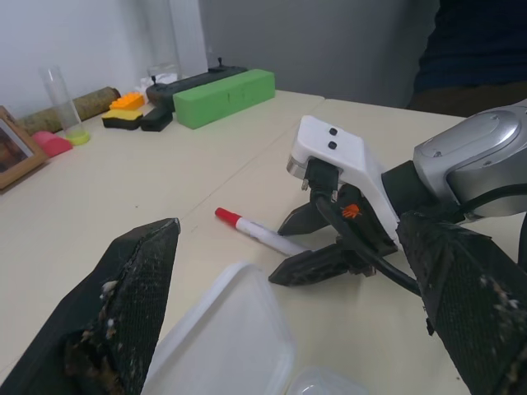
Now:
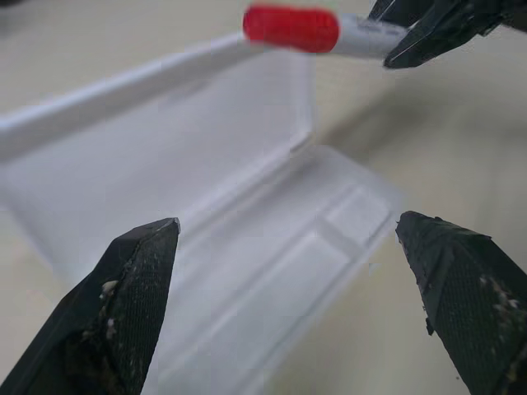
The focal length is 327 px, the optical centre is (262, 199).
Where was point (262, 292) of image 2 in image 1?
out of view
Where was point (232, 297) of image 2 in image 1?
out of view
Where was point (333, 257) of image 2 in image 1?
out of view
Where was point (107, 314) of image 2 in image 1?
on the gripper
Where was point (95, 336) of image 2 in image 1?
on the gripper
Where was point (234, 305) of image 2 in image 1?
out of view
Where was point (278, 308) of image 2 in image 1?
out of view
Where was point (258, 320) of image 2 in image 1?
out of view
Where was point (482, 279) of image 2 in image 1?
on the gripper
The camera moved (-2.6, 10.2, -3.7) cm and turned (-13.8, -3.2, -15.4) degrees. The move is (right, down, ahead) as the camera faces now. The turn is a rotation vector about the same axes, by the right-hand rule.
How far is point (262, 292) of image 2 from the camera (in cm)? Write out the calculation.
In image 1: out of view, so can't triangulate
Depth ≈ 20.2 cm
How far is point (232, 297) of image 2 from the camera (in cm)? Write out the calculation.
In image 1: out of view, so can't triangulate
Depth ≈ 19.9 cm
